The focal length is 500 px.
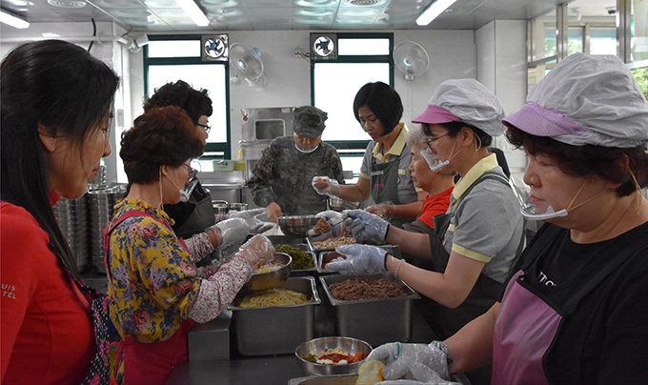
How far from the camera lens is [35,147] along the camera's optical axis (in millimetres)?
1212

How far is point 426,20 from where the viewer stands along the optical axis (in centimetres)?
765

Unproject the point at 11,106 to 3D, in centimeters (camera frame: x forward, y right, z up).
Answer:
(118, -74, 20)

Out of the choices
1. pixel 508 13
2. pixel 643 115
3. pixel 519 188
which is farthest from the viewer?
pixel 508 13

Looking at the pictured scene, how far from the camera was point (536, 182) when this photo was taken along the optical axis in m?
1.33

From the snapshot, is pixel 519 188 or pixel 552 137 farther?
pixel 519 188

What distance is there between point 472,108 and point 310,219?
165 centimetres

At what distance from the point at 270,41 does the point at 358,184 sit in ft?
17.7

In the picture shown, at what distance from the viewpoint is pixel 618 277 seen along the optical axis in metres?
1.16

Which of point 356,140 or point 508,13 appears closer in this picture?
point 508,13

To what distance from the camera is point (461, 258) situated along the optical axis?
6.10 feet

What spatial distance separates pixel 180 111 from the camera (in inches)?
83.6

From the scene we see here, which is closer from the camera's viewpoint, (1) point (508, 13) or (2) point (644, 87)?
(2) point (644, 87)

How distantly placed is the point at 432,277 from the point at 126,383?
1.24 meters

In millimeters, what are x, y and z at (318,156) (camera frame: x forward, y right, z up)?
(4680, -49, 335)

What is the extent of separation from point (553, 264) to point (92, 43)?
332 inches

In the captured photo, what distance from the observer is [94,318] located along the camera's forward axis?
4.60 ft

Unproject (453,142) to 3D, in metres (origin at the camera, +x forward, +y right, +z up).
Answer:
(2.13, 0.55, 0.21)

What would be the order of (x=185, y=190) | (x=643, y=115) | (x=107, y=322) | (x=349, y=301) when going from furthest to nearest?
1. (x=185, y=190)
2. (x=349, y=301)
3. (x=107, y=322)
4. (x=643, y=115)

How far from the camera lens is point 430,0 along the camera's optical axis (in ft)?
23.7

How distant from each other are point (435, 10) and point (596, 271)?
627cm

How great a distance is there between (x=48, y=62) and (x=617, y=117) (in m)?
1.38

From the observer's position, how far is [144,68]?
9.03 metres
